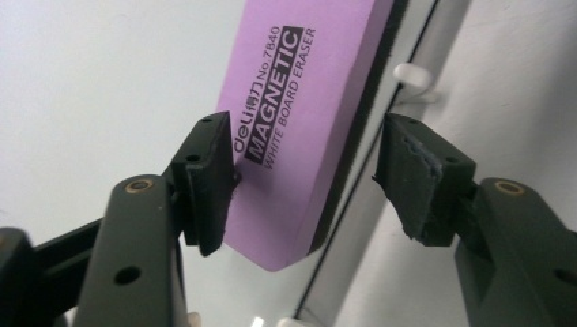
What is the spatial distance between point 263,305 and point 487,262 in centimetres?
13.2

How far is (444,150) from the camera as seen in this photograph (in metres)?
0.084

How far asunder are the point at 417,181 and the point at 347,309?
123 mm

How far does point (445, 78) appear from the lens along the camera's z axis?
0.653 feet

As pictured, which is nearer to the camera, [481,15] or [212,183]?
[212,183]

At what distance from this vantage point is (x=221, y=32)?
194mm

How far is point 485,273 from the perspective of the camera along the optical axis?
0.070m

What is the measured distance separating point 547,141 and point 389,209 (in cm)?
8.6

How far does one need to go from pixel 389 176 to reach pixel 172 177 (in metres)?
0.074

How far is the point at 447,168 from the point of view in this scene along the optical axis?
0.077 meters

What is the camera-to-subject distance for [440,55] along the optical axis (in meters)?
0.210

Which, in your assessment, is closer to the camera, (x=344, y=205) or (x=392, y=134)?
(x=392, y=134)

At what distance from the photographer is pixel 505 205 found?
0.068m

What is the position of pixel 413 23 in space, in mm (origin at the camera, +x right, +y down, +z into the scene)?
(82, -92, 194)

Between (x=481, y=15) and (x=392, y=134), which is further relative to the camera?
(x=481, y=15)

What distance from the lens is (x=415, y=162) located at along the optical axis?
89 mm

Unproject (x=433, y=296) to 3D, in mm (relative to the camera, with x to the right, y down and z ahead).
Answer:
(74, 68, 150)
